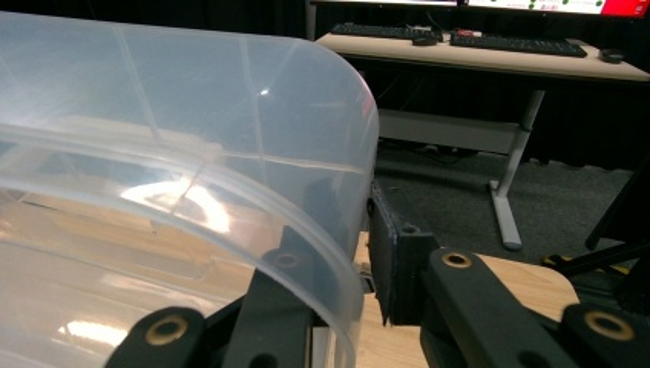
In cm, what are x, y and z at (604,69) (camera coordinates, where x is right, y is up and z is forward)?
(79.9, 32.6, 94.3)

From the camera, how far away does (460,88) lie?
1.692 metres

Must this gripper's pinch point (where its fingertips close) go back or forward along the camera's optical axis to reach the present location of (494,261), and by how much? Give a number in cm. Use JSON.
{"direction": "forward", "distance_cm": 32.5}

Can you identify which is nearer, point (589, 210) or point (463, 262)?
point (463, 262)

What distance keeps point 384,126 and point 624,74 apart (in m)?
0.915

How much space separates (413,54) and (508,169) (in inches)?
33.37

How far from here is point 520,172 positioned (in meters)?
1.881

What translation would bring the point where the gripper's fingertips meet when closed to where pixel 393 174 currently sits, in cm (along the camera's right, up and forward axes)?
(37.2, 6.1, 173.5)

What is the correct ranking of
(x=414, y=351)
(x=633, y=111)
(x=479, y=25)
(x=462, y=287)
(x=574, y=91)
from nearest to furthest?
(x=462, y=287) → (x=414, y=351) → (x=574, y=91) → (x=479, y=25) → (x=633, y=111)

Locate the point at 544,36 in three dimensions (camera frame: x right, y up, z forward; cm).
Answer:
(86.8, 58.3, 130.2)

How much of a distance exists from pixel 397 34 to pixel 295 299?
4.418 ft

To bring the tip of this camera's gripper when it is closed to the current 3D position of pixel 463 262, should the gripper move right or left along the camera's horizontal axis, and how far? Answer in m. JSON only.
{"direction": "right", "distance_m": 0.021}

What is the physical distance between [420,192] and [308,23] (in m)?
1.010

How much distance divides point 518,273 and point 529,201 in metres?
1.466

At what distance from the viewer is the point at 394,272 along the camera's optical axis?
7.7cm

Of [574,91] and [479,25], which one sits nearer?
[574,91]

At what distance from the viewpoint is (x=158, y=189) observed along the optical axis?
0.210 feet

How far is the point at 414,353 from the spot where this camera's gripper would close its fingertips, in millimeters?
279

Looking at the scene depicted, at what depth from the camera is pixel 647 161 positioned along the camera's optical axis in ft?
3.263

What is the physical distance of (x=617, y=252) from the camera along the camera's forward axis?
107.4cm

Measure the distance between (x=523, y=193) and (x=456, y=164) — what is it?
0.382m

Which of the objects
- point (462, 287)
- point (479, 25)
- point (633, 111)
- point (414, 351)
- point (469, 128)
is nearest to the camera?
point (462, 287)

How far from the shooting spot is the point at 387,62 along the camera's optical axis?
102.9 centimetres

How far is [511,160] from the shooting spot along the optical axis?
1538mm

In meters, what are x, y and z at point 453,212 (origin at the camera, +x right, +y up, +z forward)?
(0.609, -0.135, 1.577)

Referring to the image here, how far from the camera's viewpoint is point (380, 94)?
1.783 metres

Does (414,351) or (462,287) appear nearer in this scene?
(462,287)
